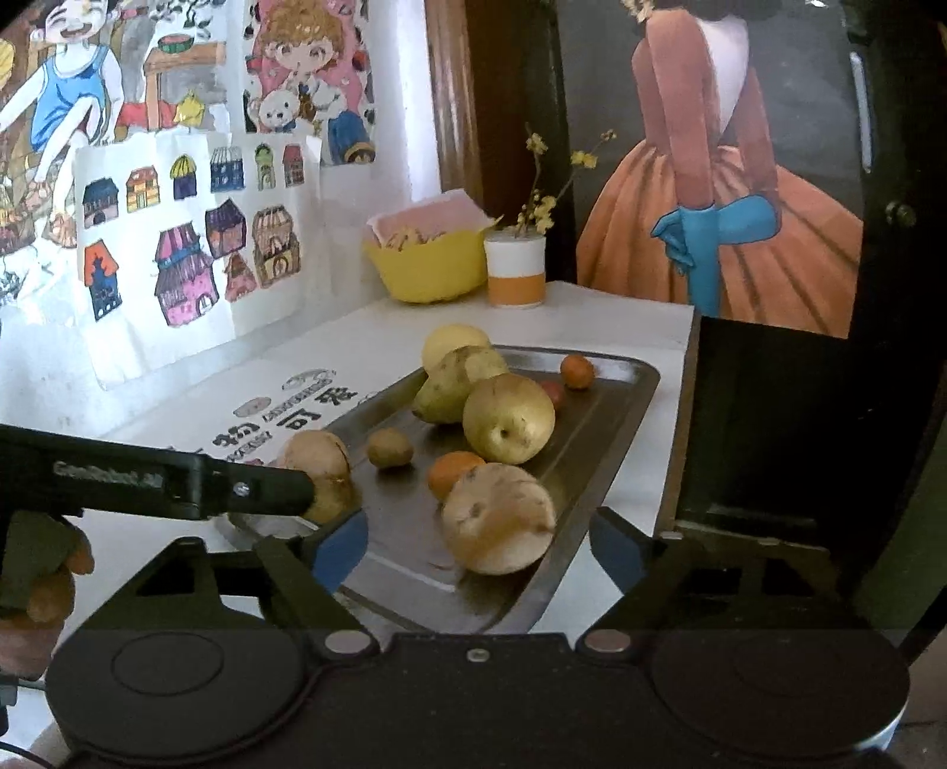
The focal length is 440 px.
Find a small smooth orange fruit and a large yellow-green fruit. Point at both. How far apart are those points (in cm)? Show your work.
Small smooth orange fruit: at (438, 476), depth ≈ 23.6 cm
Large yellow-green fruit: at (508, 412), depth ≈ 24.4 cm
Gap across the image ≈ 5.1 cm
Depth gap = 24.4 - 23.6 = 0.8 cm
Distance = √(gap across the image² + depth gap²) = √(5.1² + 0.8²) = 5.2 cm
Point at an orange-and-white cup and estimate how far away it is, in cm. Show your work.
Position in the image: (514, 260)
Edge pixels: (488, 269), (544, 269)
Size in pixels = 544 - 488 = 56 px
Real size ≈ 7.6 cm
Distance from the camera = focal length · real size / size in pixels = 440 · 7.6 / 56 = 59.7 cm
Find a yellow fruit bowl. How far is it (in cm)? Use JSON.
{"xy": [445, 268], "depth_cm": 58.5}
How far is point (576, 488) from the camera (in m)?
0.244
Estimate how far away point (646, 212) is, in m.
0.754
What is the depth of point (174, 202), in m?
0.358
